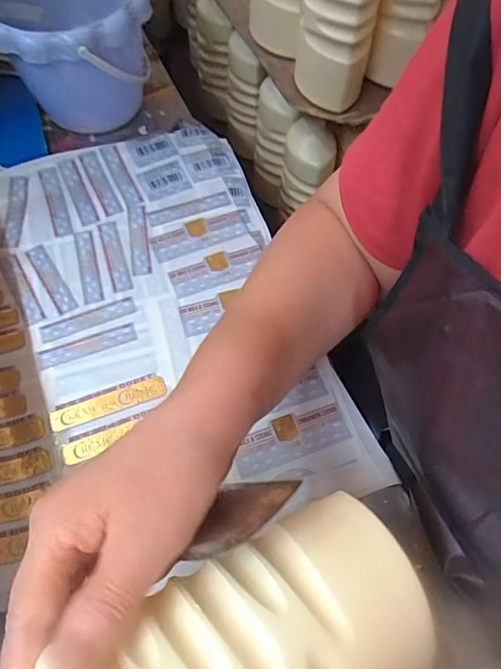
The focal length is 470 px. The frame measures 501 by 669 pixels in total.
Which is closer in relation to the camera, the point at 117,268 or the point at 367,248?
the point at 367,248

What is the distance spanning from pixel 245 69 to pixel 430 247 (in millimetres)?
669

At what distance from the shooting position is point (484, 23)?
209 mm

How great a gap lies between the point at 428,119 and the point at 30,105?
47.1 cm

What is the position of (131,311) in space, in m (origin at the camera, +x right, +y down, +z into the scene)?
(-0.106, -0.018, 0.428)

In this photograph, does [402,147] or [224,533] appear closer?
[224,533]

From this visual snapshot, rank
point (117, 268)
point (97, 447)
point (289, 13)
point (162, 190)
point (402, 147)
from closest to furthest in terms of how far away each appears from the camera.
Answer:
point (402, 147)
point (97, 447)
point (117, 268)
point (162, 190)
point (289, 13)

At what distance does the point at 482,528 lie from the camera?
0.23 meters

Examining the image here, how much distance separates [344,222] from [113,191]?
0.900 ft

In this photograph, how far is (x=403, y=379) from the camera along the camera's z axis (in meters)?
0.27

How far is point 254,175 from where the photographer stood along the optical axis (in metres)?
0.91

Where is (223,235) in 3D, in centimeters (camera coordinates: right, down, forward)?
(-2.6, -9.2, 47.4)

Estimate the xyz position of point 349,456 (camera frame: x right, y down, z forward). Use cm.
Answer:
(7.9, 9.8, 36.3)

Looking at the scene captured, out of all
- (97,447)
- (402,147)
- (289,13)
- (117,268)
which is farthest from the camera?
(289,13)

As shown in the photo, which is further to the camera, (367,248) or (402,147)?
(367,248)

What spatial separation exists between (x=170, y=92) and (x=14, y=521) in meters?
0.49

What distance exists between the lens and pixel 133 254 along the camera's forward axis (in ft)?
1.52

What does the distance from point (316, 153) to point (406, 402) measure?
1.597ft

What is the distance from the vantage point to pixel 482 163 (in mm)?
219

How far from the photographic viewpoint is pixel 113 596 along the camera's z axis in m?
0.17

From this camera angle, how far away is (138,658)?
0.568 ft

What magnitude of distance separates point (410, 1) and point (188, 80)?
22.23 inches

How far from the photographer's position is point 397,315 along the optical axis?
27.4cm
